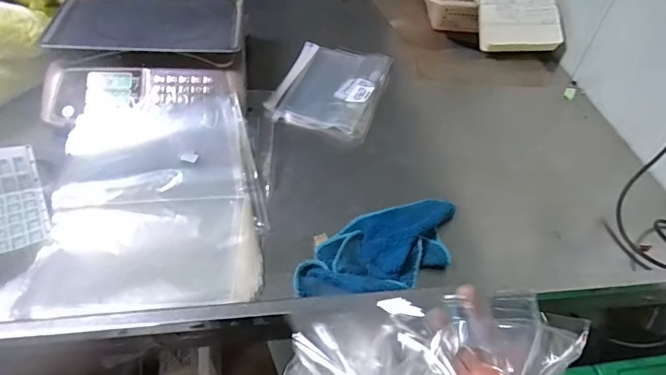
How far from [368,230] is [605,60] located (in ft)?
2.127

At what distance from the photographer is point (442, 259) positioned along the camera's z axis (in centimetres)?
63.0

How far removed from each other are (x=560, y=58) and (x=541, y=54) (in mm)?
42

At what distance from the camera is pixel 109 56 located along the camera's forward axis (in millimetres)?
791

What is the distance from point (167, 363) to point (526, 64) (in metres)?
0.966

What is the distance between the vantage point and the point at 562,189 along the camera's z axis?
840 mm

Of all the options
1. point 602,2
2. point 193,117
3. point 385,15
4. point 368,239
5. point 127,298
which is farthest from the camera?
point 385,15

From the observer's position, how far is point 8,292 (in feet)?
1.840

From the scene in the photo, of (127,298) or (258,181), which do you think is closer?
(127,298)

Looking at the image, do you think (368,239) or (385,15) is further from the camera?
(385,15)

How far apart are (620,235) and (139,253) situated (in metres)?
0.733

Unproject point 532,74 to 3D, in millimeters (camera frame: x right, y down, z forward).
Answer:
(439, -248, 982)

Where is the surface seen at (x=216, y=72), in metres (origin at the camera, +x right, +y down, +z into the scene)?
(-0.209, -0.205, 0.798)

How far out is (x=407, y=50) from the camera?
980 mm

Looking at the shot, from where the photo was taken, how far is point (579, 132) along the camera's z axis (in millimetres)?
830

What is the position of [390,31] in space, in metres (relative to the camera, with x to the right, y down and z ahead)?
(0.142, -0.386, 1.101)

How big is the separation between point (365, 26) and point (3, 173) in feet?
2.689

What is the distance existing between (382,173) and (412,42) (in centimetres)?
42.0

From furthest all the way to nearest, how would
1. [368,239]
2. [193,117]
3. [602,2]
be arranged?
[602,2] > [193,117] > [368,239]

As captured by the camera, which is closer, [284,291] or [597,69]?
[284,291]

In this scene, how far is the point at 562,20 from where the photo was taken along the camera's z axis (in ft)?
3.269

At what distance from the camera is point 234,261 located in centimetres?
60.5

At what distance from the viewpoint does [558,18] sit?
0.986 meters
